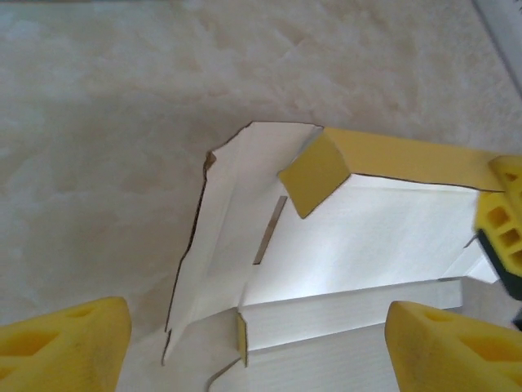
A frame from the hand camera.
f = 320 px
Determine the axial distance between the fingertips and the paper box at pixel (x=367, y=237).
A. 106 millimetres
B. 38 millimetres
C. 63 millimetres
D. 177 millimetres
A

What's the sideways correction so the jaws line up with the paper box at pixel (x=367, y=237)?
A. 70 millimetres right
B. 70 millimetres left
A

